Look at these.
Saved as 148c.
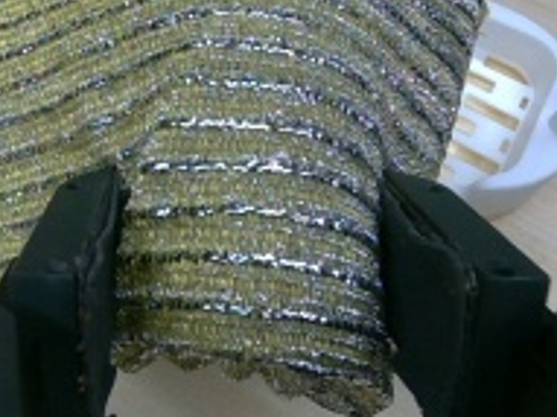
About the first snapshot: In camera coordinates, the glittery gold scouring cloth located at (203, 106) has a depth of 0.091 m.
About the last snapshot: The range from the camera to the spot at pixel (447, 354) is 0.080 m.
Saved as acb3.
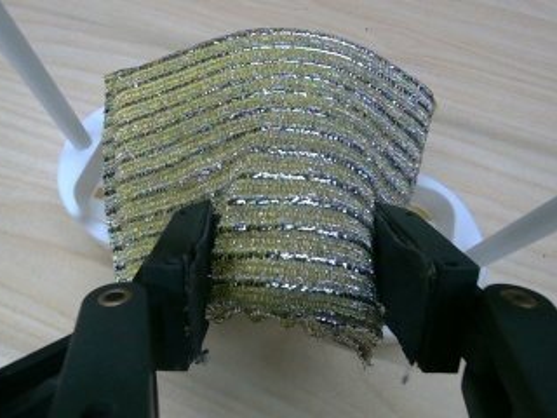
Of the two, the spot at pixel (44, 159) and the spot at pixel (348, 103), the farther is the spot at pixel (44, 159).
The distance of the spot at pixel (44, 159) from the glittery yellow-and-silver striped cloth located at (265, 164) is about 0.137 m.
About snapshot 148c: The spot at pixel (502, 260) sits 0.077 m from the camera.
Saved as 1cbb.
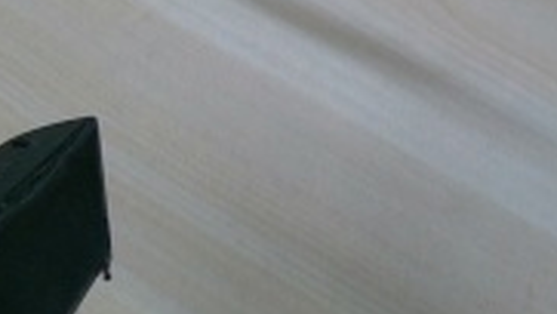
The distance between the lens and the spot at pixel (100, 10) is 0.231 m.
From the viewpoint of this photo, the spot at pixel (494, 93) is 0.211 m away.
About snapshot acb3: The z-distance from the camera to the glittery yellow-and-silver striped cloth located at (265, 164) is 0.095 m.
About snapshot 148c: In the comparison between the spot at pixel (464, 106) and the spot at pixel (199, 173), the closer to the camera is the spot at pixel (199, 173).
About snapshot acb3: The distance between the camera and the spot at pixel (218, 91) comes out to 0.110 m.
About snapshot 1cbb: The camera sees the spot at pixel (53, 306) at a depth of 0.083 m.
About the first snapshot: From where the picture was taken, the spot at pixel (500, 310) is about 0.074 m away.
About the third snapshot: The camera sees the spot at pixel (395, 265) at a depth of 0.195 m.
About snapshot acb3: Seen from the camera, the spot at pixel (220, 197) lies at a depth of 0.097 m.
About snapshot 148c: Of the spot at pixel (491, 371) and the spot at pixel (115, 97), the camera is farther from the spot at pixel (115, 97).
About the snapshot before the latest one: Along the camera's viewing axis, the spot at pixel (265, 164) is 0.095 m out.
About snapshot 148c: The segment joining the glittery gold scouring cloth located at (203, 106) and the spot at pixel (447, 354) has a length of 0.046 m.
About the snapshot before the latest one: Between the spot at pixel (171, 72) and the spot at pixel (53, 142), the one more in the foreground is the spot at pixel (171, 72).
